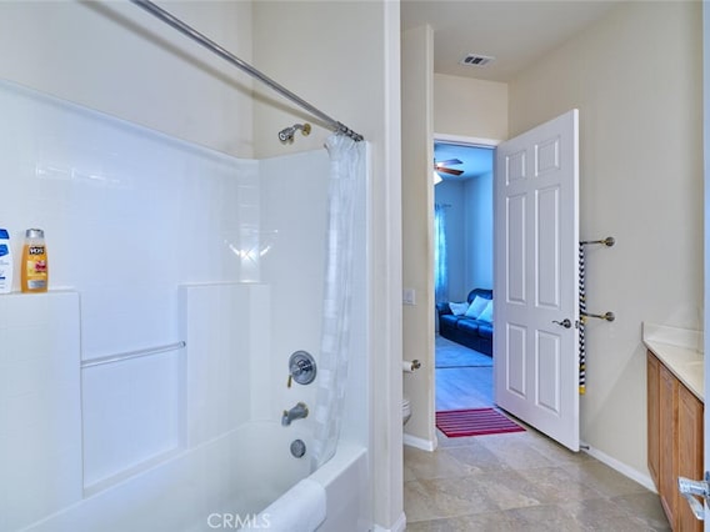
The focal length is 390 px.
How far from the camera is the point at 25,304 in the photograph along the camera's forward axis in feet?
3.83

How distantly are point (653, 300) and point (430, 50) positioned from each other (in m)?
2.13

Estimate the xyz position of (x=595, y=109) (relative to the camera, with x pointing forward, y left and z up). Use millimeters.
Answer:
(2689, -1618, 1060)

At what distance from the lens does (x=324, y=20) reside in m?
1.97

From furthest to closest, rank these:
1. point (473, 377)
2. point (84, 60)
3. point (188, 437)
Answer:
point (473, 377) > point (188, 437) > point (84, 60)

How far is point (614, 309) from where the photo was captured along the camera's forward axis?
2.57 metres

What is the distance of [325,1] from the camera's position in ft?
6.46

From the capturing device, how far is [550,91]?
305 centimetres

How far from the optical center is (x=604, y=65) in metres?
2.63

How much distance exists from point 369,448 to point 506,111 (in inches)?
120

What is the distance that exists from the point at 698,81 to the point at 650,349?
56.4 inches

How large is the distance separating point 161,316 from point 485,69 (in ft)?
10.2

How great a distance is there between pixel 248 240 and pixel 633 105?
2.46 metres

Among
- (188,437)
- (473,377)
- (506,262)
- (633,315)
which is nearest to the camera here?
(188,437)

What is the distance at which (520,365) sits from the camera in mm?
3130

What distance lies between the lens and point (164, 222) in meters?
1.69

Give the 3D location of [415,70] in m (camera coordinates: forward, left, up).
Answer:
(2.74, -0.42, 1.38)

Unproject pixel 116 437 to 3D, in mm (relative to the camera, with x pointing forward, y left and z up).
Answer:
(1469, 934, -673)

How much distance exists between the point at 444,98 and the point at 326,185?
1.95 meters

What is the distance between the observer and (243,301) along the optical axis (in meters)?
2.01

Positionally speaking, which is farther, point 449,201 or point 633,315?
point 449,201

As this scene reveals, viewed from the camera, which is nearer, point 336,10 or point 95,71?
point 95,71

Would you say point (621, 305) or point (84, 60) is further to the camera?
point (621, 305)
